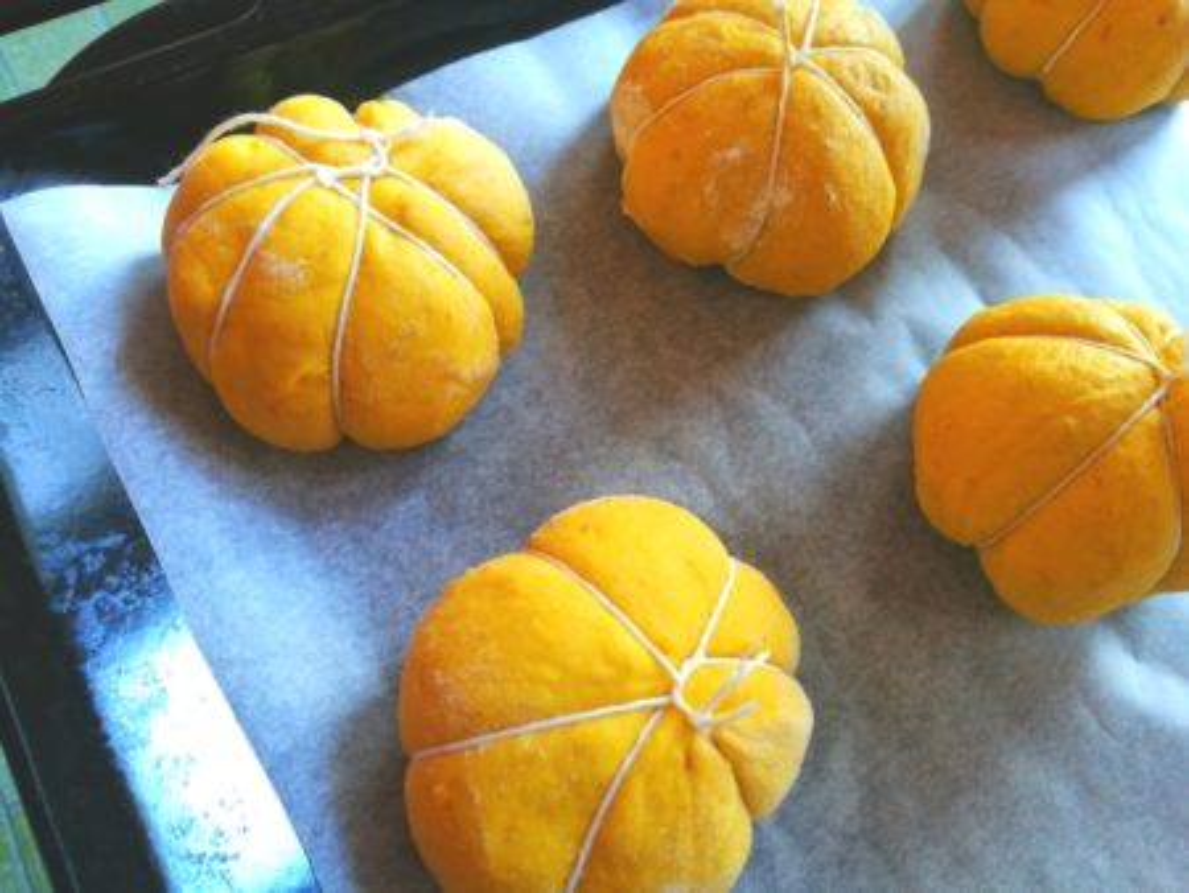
<question>Is pixel (1108, 101) nearer than 10 inches to the camera or not? True or false?</question>
<answer>false</answer>
<question>In this picture, how far from the camera is pixel (1105, 474)?</question>
<answer>18.0 inches</answer>
<question>distance camera the pumpkin-shaped bread roll at (347, 270)</question>
<answer>18.0 inches</answer>
<question>camera to pixel (88, 334) distance pls</question>
<answer>18.3 inches</answer>
<question>Tell me the distance between the pumpkin-shaped bread roll at (347, 270) and pixel (1108, 101).</question>
<answer>9.5 inches</answer>
